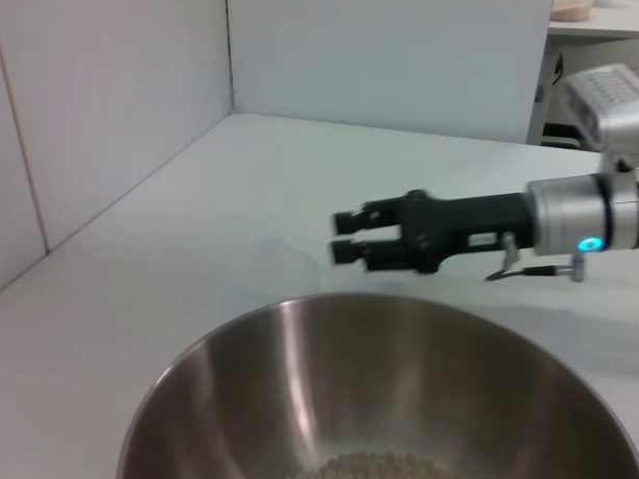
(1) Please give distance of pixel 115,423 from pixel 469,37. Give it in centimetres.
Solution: 59.7 cm
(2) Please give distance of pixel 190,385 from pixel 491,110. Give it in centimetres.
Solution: 59.8 cm
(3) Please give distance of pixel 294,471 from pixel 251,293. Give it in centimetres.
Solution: 18.4 cm
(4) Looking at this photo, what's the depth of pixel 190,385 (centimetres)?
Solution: 33.1 cm
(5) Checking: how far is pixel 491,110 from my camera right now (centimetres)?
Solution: 80.2 cm
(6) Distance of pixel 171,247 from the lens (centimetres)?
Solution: 58.3 cm
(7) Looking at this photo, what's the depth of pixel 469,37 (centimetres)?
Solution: 76.8 cm
